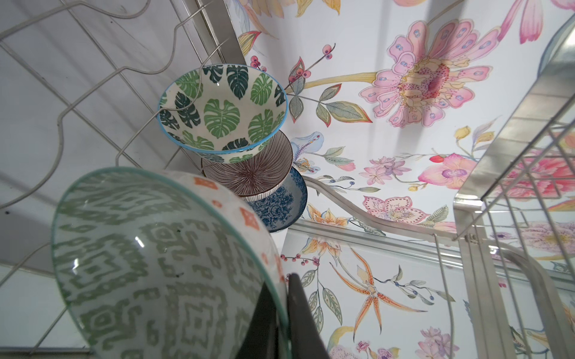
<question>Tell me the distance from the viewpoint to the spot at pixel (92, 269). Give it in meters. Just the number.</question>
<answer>0.11</answer>
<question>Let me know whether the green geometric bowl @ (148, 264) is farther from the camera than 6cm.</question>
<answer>Yes</answer>
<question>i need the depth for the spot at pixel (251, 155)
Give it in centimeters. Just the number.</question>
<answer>19</answer>
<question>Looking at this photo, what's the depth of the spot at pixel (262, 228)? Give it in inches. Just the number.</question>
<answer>3</answer>
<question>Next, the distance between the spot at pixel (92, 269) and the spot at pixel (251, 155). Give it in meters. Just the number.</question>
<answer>0.13</answer>
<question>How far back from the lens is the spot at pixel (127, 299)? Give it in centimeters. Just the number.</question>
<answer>12</answer>
